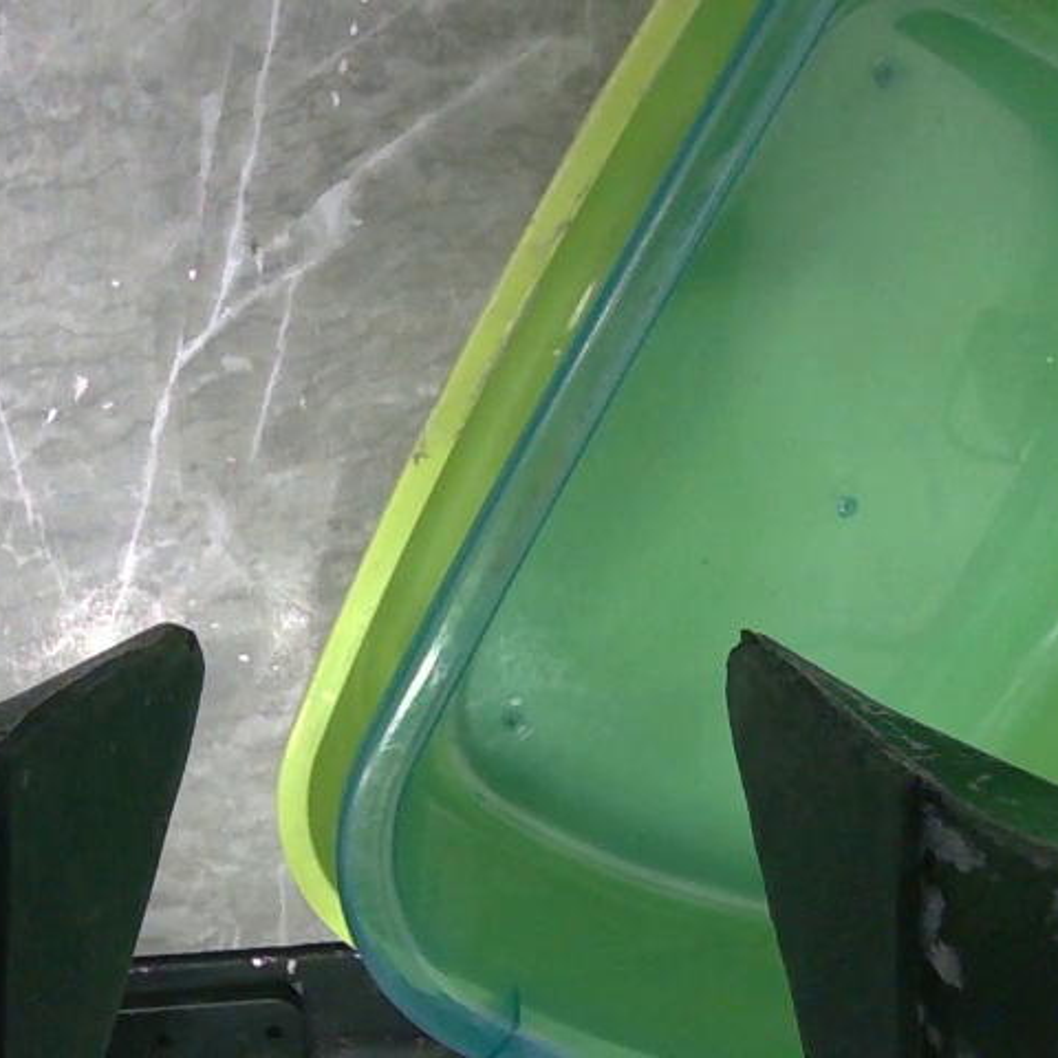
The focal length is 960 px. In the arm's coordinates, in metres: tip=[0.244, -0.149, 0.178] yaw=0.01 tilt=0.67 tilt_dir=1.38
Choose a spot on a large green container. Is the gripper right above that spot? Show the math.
Large green container: at (984, 413)
Where the gripper would land: (420, 528)
Gap right in the picture ≈ 0.197 m
Gap up in the picture ≈ 0.018 m
Picture right, in the arm's axes = (cos(yaw), sin(yaw)) = (cos(0.01), sin(0.01)) = (1.000, 0.010)
Picture up, in the arm's axes = (-sin(yaw), cos(yaw)) = (-0.010, 1.000)
Move = gap right · picture right + gap up · picture up = 0.197 · (1.000, 0.010) + 0.018 · (-0.010, 1.000) = (0.197, 0.020) m
Target = tip + move = (0.244, -0.149) + (0.197, 0.020) = (0.441, -0.129) m
Distance to move = √(0.197² + 0.020²) = 0.198 m
Lined up (within 0.02 m)? 0.198 ≥ 0.02, so no
